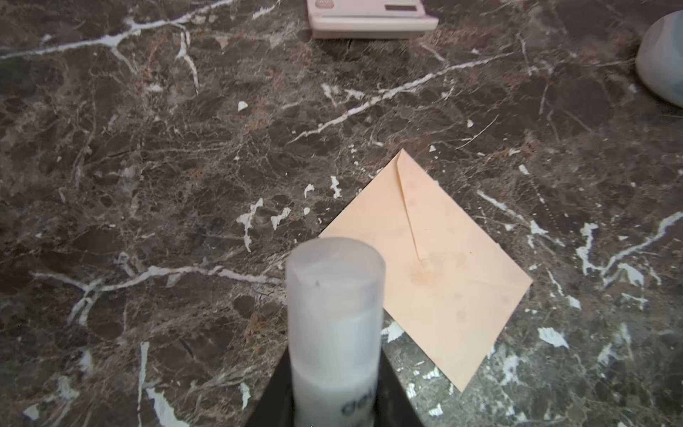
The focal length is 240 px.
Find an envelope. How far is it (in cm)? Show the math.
Position in the image: (456, 283)
Edges: (388, 312), (478, 225)
Size in the image = √((478 − 388)² + (312 − 225)²) = 125 px
True size ≈ 11.1 cm
Distance from the camera = focal length × true size ÷ size in the image = 240 × 11.1 ÷ 125 = 21.3 cm
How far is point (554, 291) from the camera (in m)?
0.214
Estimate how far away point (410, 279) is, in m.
0.203
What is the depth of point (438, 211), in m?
0.217
